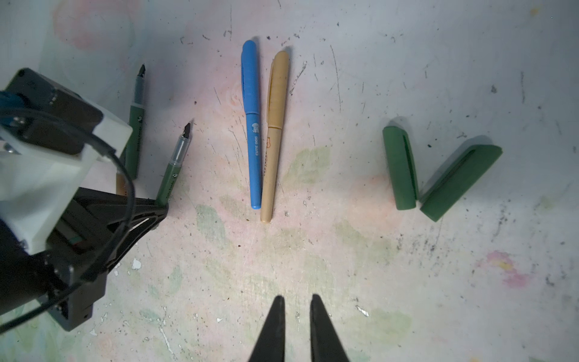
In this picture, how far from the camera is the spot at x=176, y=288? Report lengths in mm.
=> 236 mm
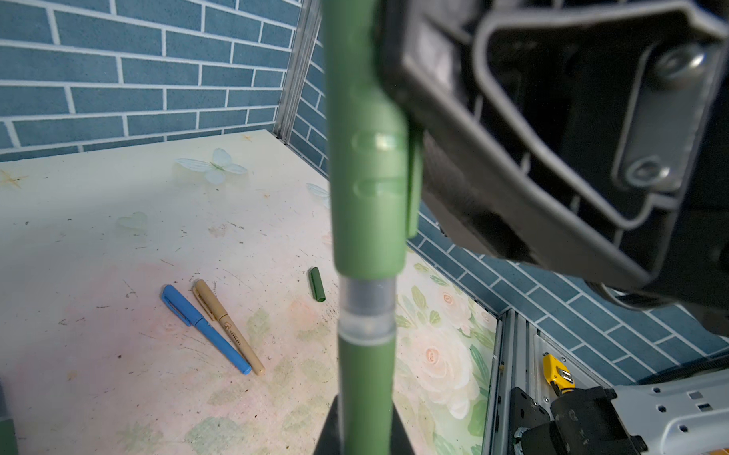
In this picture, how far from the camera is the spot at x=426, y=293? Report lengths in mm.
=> 524 mm
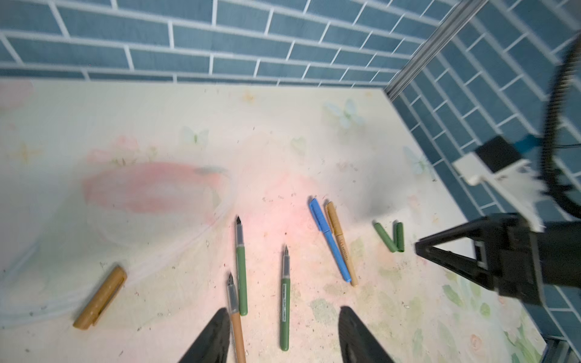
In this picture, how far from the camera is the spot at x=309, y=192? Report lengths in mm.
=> 371 mm
